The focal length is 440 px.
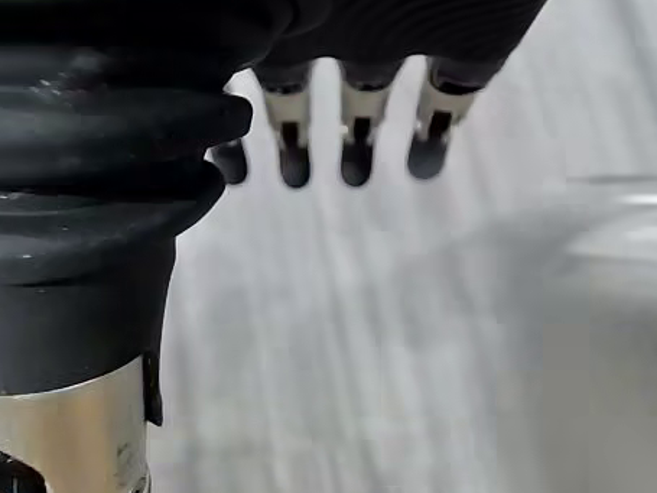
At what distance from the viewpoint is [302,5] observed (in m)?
0.066

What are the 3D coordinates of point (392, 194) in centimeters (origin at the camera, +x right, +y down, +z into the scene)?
(8.3, -6.9, 57.5)

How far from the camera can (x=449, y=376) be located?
0.548 metres

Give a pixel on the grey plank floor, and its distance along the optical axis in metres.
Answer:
[400, 366], 0.566 metres

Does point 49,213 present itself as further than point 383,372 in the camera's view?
No

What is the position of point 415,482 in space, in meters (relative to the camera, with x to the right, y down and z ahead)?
(0.105, 0.287, 0.558)

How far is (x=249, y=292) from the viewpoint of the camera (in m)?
0.632

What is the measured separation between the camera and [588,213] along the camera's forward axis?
50.9 centimetres

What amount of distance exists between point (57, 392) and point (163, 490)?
0.728 metres

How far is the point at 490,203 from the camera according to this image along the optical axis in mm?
539

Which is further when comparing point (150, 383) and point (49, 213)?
point (150, 383)

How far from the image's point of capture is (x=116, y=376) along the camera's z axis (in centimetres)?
6.7

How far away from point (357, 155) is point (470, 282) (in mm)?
415

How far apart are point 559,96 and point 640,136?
0.094 m

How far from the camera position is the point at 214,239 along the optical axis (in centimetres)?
65.2

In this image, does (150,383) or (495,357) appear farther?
(495,357)

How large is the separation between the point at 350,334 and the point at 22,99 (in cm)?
56.1

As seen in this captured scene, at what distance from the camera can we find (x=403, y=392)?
1.851 feet
